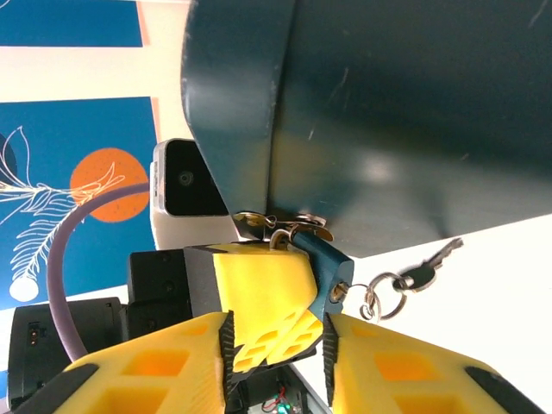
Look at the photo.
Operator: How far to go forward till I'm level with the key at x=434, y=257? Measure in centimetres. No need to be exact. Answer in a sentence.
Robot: The forward distance from the fingertips along the approach axis to the key at x=434, y=257 is 11 centimetres.
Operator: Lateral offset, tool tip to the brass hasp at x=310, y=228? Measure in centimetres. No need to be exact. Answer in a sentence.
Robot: Seen from the wrist camera, the brass hasp at x=310, y=228 is offset from the fingertips by 1 centimetre right.
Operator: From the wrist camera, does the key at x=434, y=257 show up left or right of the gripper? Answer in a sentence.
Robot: With the gripper as reference, the key at x=434, y=257 sits to the right.
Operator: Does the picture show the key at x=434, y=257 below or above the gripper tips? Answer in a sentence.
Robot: In the picture, the key at x=434, y=257 is above the gripper tips.
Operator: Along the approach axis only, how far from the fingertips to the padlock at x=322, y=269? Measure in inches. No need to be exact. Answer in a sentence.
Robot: Projected onto the approach axis, the distance from the fingertips to the padlock at x=322, y=269 comes to 1 inch.
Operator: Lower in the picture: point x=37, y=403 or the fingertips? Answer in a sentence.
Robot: In the picture, point x=37, y=403 appears lower than the fingertips.
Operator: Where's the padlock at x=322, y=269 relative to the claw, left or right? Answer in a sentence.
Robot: From the hand's current position, the padlock at x=322, y=269 is to the right.
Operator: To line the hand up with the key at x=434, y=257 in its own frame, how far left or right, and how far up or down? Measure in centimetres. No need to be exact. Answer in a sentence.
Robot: In the gripper frame, pointing the fingers straight at the key at x=434, y=257 calls for a shift of 10 centimetres to the right and 5 centimetres down.
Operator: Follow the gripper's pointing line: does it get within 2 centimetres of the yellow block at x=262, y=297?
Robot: Yes.
